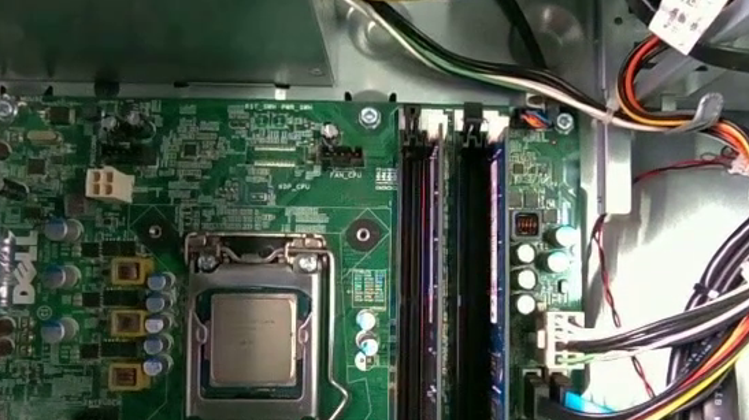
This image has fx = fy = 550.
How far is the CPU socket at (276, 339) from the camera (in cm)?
19.1
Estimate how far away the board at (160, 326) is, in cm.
19.7
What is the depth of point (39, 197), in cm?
19.5
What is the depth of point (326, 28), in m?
0.18
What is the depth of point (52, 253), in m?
0.19
